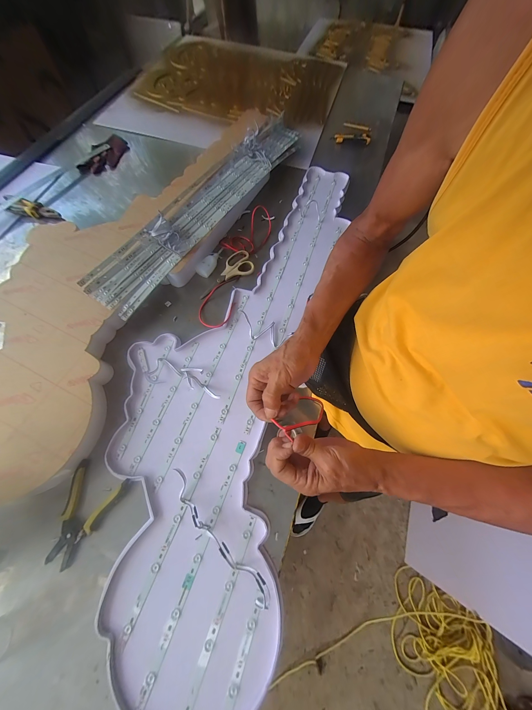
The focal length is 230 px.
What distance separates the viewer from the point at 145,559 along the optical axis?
40.7 centimetres

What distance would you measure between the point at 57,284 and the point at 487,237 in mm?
806

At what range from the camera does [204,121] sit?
3.796ft

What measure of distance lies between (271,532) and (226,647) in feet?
0.55

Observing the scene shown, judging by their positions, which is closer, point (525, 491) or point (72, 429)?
point (525, 491)

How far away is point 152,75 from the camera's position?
1.05 m

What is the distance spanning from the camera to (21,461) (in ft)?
1.37

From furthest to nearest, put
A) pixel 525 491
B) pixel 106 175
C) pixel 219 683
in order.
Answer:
pixel 106 175
pixel 219 683
pixel 525 491

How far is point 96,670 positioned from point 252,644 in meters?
0.25

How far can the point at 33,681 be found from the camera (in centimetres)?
35.6

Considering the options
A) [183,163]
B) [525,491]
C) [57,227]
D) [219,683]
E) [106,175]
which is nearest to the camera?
[525,491]

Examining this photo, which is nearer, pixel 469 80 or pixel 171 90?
pixel 469 80

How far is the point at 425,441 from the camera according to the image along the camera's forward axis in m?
0.29

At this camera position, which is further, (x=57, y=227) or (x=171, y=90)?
(x=171, y=90)

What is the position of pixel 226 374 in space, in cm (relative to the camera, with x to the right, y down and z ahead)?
(-9.4, 4.7, 54.3)

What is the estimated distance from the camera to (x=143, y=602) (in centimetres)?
38.5

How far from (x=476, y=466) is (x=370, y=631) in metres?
1.23

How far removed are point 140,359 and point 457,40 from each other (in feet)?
2.07

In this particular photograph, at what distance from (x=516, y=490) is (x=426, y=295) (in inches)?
9.75

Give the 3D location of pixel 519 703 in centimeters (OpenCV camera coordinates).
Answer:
(99.9, 137.2, 90.5)

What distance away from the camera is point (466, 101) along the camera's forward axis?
0.17 meters

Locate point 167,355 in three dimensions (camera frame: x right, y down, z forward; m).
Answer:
(-0.240, 0.000, 0.559)

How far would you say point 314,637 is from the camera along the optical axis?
3.135 ft
